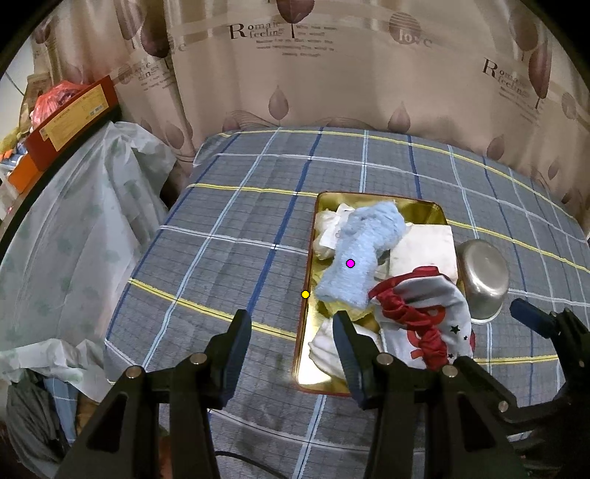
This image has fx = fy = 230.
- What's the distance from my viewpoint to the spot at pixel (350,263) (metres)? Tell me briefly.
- About 0.179 m from the camera.
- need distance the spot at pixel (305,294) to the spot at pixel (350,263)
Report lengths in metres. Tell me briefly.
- approx 0.057 m
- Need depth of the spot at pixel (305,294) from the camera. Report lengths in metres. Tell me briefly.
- Close to 0.212 m.
